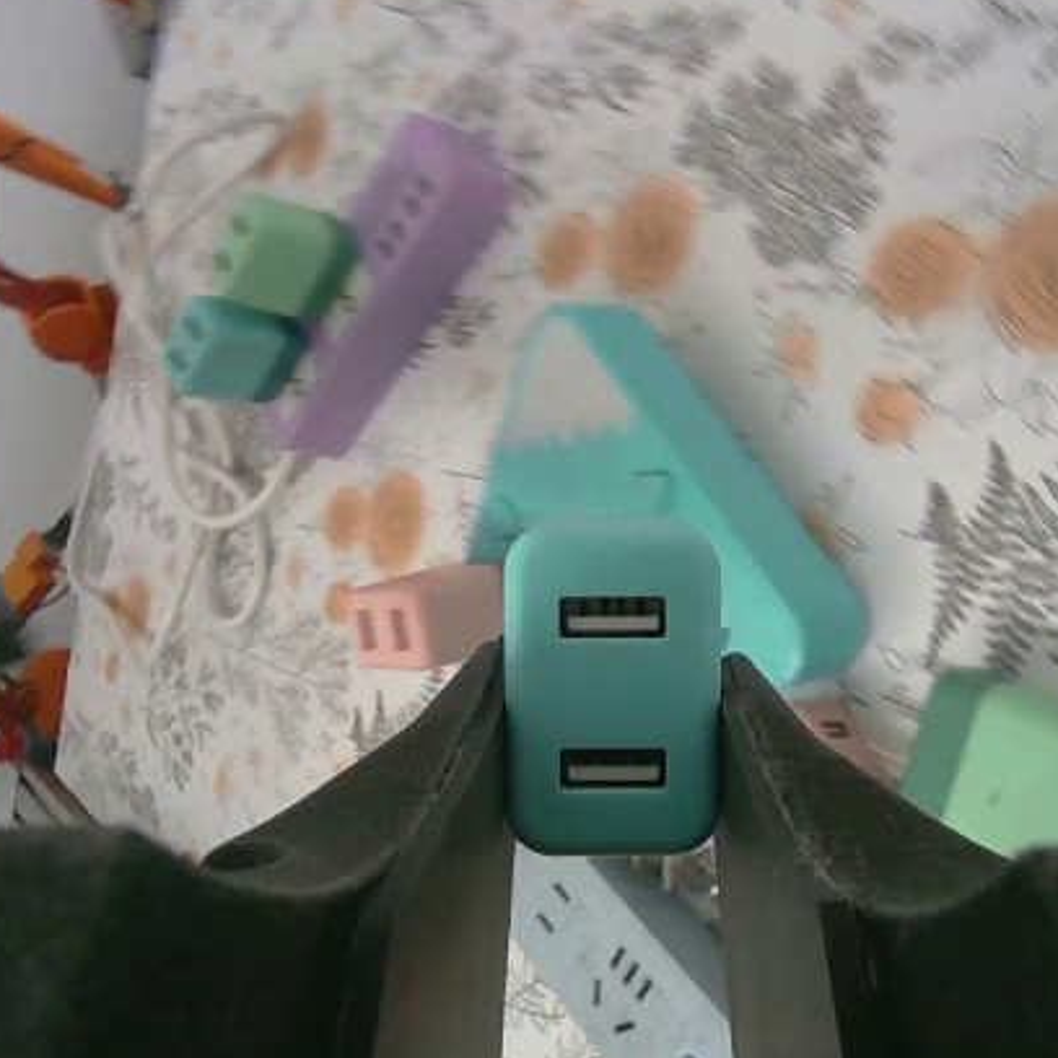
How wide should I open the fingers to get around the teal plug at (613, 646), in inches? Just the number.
1.0
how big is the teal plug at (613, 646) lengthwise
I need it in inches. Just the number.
1.5
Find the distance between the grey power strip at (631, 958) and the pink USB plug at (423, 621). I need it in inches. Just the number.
10.0
